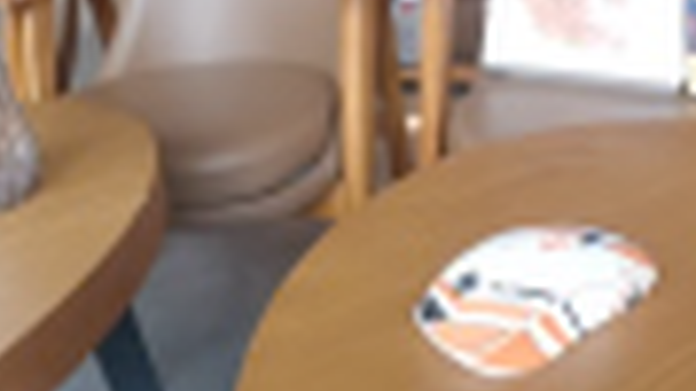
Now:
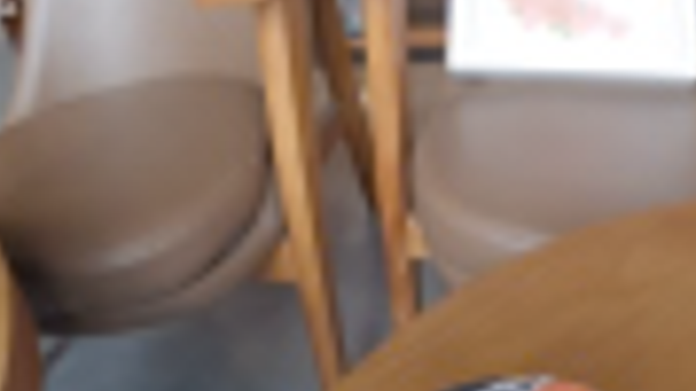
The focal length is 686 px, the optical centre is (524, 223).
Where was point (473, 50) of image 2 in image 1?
[501, 52]
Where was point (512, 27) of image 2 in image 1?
[534, 37]
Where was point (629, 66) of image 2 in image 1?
[625, 74]
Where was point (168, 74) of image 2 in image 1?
[247, 56]
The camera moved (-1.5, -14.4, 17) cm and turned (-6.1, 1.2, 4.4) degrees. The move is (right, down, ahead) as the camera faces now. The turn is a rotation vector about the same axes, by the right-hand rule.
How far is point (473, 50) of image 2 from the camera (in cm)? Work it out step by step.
Match in image 1: (501, 52)
Lens distortion: small
Without the rotation = (501, 52) rotated by (6.1, -1.2, -4.4) degrees = (469, -25)
Shift in y = -25 − 50 = -75 px
Pixels from centre = -25 − 223 = -248 px
Depth = (focal length × move down − pixels from centre × move ahead) / shift = (686 × (-14.4) − (-248) × 17) / (-75) = (-9878.4 − (-4216)) / (-75) = -5662.4 / (-75) = 75.5 cm
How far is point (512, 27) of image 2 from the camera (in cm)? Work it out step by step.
Match in image 1: (534, 37)
Lens distortion: small
Without the rotation = (534, 37) rotated by (6.1, -1.2, -4.4) degrees = (502, -44)
Shift in y = -44 − 27 = -71 px
Pixels from centre = -44 − 223 = -267 px
Depth = (focal length × move down − pixels from centre × move ahead) / shift = (686 × (-14.4) − (-267) × 17) / (-71) = (-9878.4 − (-4539)) / (-71) = -5339.4 / (-71) = 75.2 cm
